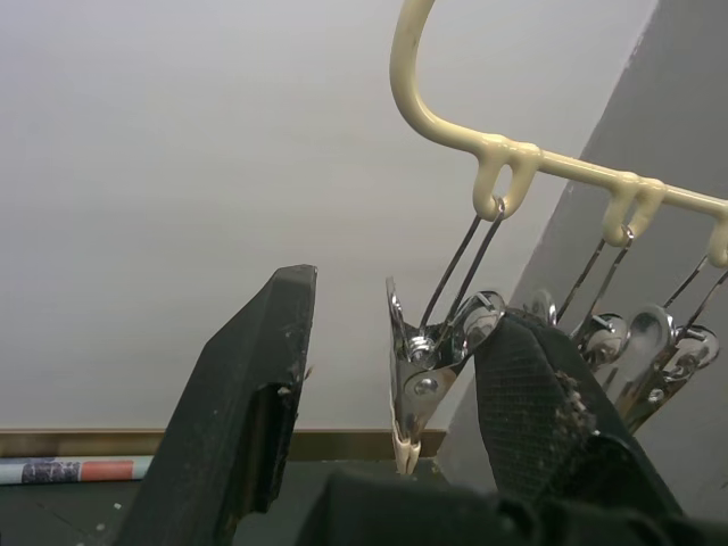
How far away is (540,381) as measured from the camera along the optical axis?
0.237ft

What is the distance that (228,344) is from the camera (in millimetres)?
71

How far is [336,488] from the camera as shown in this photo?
49 mm

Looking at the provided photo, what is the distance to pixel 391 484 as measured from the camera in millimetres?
48

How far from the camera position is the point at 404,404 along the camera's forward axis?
0.104 m

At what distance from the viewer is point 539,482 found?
0.068 meters

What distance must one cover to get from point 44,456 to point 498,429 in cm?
99.1

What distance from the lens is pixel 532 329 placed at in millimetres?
82

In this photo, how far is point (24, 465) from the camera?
80.1cm

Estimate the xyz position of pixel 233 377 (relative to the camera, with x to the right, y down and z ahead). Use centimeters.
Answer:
(-1.8, 1.5, 6.4)

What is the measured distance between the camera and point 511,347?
0.084 m

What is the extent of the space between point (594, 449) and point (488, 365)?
0.096ft

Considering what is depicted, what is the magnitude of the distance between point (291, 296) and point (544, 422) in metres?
0.047

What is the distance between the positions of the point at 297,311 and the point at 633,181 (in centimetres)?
15.5

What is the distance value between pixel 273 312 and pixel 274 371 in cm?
1.4

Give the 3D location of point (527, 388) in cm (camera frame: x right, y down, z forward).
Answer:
(2.8, 1.9, 7.6)

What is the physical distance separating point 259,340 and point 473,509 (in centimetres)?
3.8

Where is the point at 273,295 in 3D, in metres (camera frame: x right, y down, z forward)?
(-0.016, 0.004, 0.081)
